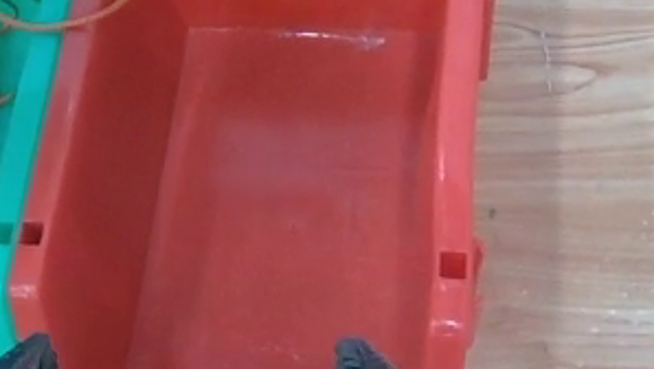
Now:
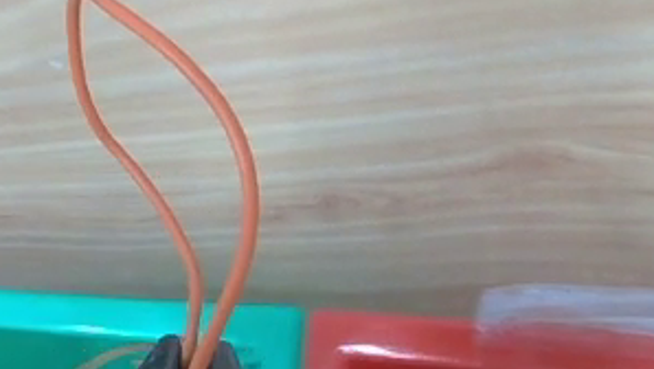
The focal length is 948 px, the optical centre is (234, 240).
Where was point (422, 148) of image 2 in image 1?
out of view
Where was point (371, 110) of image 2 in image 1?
out of view
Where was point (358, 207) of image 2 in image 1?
out of view
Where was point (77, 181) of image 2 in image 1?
out of view
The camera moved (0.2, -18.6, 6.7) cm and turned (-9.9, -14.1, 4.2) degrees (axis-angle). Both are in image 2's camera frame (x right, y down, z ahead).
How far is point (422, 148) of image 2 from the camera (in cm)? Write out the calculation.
In image 1: out of view, so can't triangulate
Depth ≈ 28.9 cm
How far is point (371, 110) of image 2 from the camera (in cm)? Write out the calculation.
In image 1: out of view, so can't triangulate
Depth ≈ 29.8 cm
